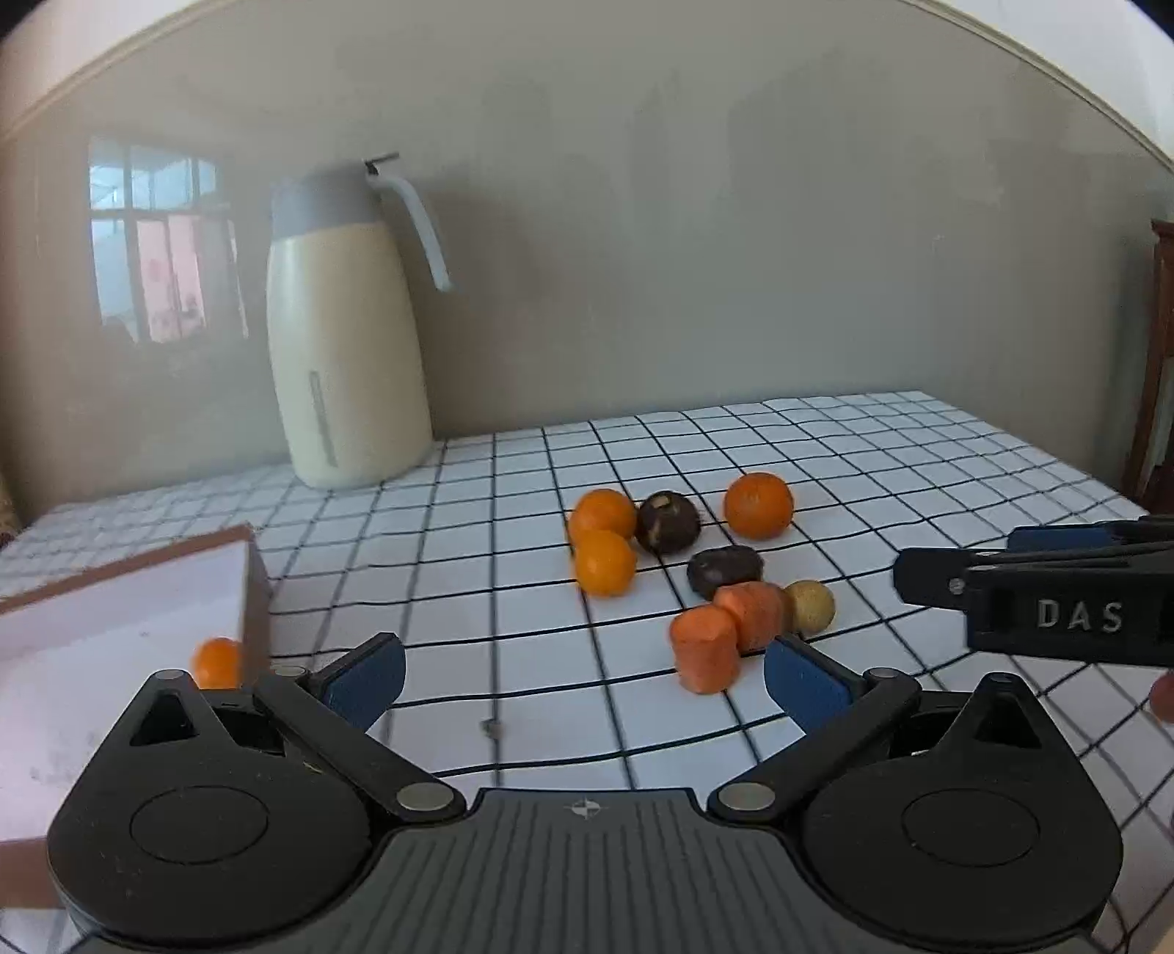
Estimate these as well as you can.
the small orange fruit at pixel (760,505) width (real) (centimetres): 4.2
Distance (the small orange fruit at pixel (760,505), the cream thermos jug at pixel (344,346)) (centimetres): 32.5
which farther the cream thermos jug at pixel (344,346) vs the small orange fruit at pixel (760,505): cream thermos jug
